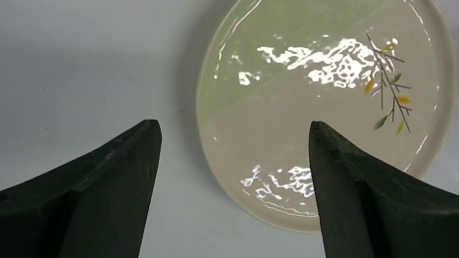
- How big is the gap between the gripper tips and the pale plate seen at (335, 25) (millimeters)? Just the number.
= 156
